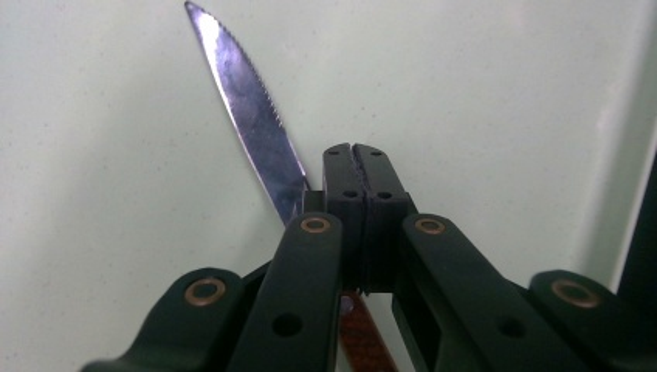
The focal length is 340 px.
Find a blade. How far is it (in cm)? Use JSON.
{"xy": [251, 112], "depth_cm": 11.9}
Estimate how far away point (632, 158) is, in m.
0.130
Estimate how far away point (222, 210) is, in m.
0.116
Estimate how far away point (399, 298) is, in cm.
8.2
